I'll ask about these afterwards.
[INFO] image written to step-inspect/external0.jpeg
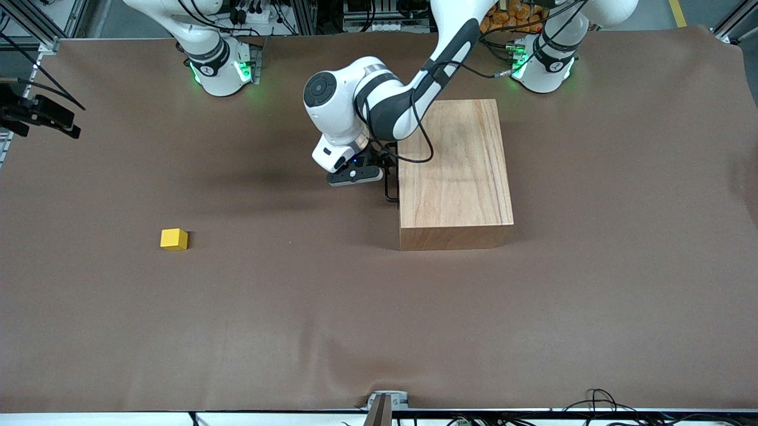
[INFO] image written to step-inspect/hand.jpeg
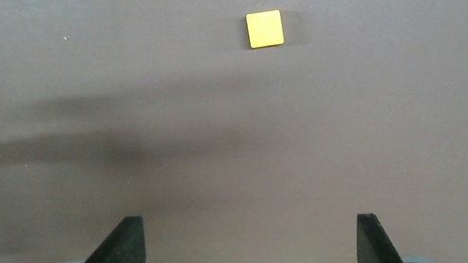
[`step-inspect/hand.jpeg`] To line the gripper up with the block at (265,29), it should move 1 mm right and 104 mm up.
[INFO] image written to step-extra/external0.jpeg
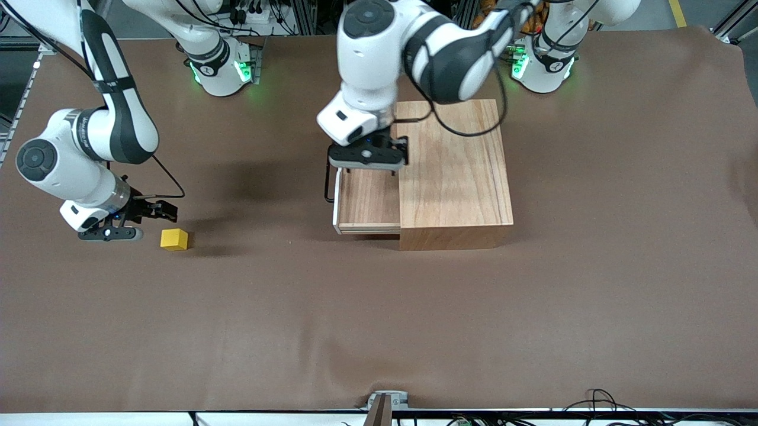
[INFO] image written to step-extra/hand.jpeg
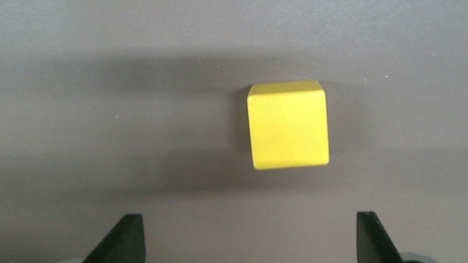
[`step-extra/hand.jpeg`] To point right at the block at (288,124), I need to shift 20 mm right and 31 mm up.
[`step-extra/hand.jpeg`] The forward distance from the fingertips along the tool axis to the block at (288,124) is 66 mm.
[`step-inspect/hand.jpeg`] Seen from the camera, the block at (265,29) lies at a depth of 534 mm.
